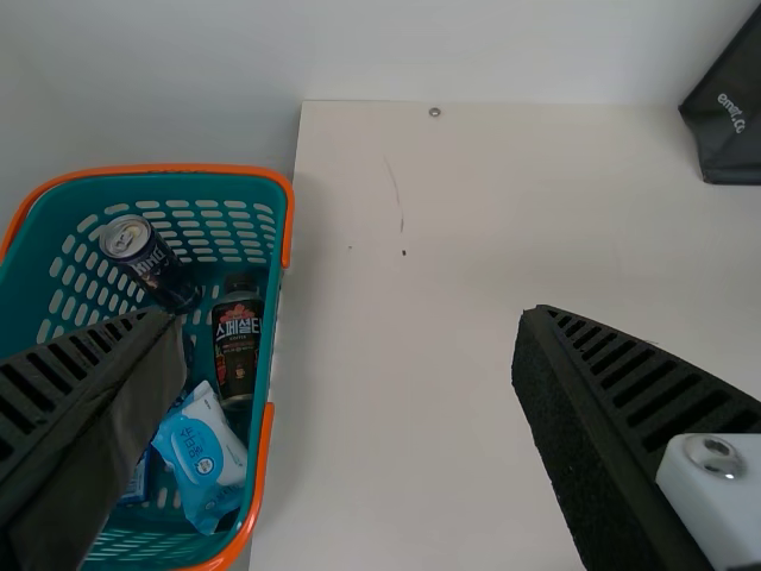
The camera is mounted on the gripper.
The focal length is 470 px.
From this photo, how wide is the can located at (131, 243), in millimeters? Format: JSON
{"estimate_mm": 50}
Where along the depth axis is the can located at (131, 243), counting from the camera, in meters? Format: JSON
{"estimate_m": 0.488}
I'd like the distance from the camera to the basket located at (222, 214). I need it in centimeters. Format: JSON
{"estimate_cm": 54.4}
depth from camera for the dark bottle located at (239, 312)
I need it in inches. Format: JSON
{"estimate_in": 21.3}
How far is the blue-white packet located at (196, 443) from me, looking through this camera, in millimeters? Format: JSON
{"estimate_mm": 489}
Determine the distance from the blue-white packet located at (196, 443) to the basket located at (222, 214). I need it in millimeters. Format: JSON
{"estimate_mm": 256}
